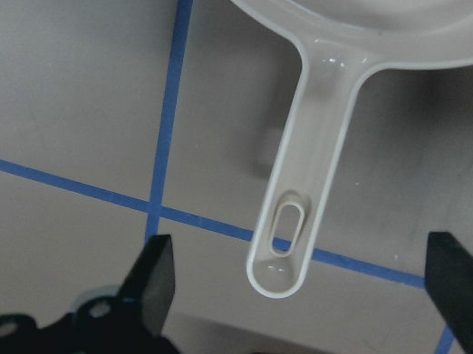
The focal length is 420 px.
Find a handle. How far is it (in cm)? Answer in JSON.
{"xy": [333, 77], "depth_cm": 21.6}
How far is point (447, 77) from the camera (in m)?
0.265
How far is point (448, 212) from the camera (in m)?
0.290
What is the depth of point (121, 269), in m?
0.342
